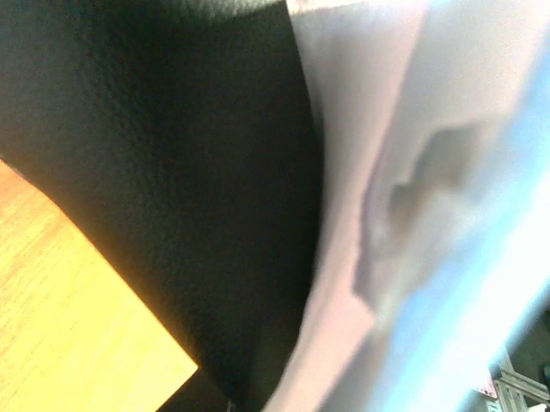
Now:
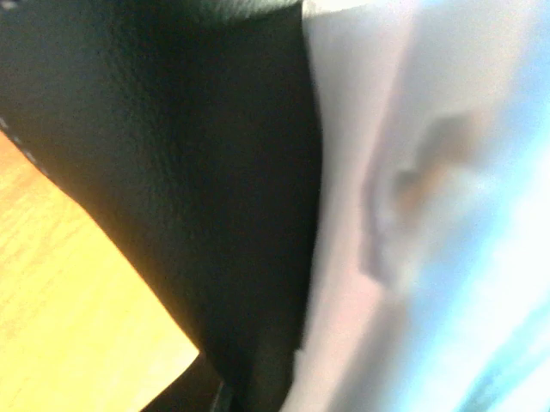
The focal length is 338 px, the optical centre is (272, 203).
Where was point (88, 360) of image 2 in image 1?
[112, 397]
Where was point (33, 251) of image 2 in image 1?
[60, 295]
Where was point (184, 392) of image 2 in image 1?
on the gripper
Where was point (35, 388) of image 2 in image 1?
out of view
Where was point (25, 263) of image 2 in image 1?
[53, 306]
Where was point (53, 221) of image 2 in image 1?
[78, 265]
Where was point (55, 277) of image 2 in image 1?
[80, 318]
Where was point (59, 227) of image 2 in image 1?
[83, 271]
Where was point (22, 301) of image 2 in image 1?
[51, 343]
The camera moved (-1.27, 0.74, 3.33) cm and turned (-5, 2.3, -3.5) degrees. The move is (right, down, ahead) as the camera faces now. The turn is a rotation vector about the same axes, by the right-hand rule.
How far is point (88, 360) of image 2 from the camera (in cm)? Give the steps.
In image 1: (112, 397)
Lens distortion: small
Corrected for the turn = (112, 397) rotated by (5, -2.3, 3.5) degrees = (92, 353)
Shift in y = 353 - 360 = -7 px, too small to triangulate
Depth: about 43.2 cm
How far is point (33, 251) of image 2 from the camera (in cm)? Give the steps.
In image 1: (60, 295)
Lens distortion: small
Corrected for the turn = (60, 295) rotated by (5, -2.3, 3.5) degrees = (40, 252)
Shift in x = 40 - 33 = 7 px, too small to triangulate
Depth: about 47.5 cm
